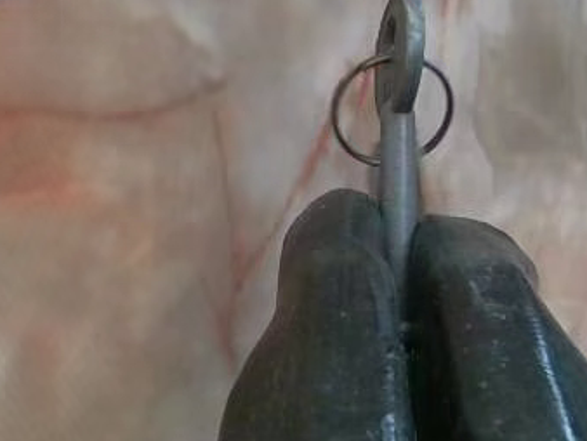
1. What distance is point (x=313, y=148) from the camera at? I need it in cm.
around 16.1 centimetres
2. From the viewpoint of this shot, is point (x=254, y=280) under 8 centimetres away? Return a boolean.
false
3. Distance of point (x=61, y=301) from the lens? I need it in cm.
around 11.7 centimetres
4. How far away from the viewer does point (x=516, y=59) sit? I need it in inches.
around 9.6 inches
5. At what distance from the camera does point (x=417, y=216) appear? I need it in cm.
around 9.5 centimetres
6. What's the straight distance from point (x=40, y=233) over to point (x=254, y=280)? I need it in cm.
around 5.3 centimetres
